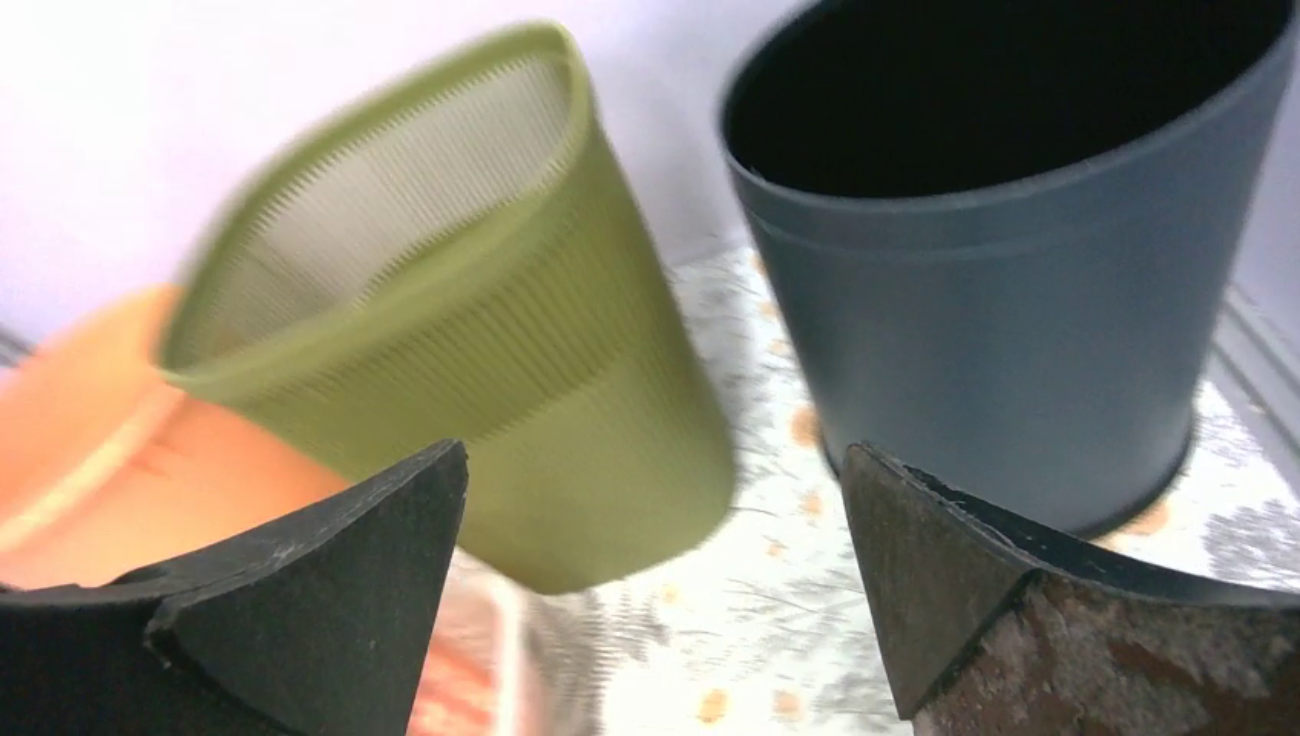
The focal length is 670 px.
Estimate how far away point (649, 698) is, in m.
0.425
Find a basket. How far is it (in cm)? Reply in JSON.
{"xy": [431, 298], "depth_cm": 26.6}
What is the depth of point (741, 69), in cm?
34.4
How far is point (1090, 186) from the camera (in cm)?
21.2
